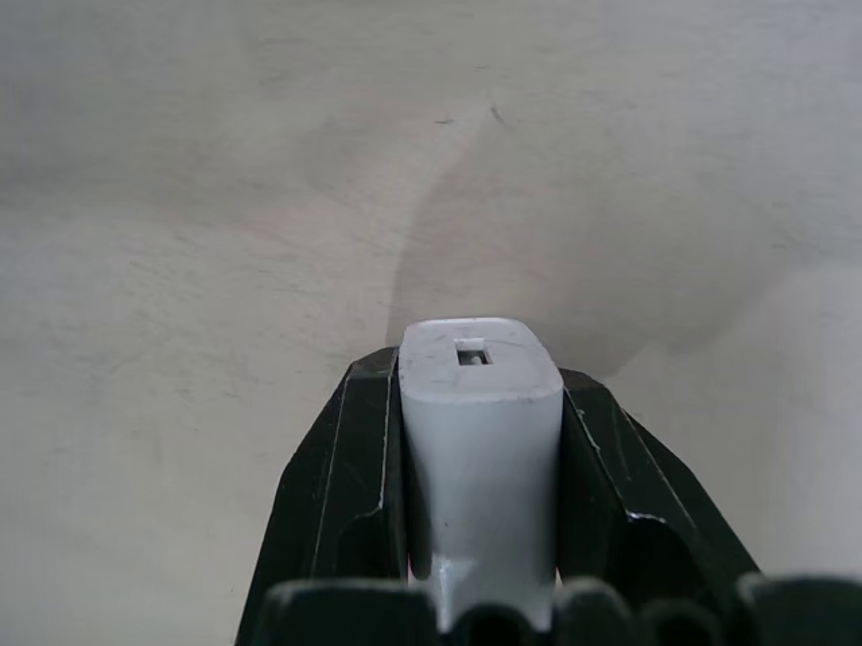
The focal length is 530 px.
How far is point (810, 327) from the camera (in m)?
0.10
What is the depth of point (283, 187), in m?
0.09
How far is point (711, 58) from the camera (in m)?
0.08
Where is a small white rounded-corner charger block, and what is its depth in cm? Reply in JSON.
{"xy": [480, 380], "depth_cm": 7.4}
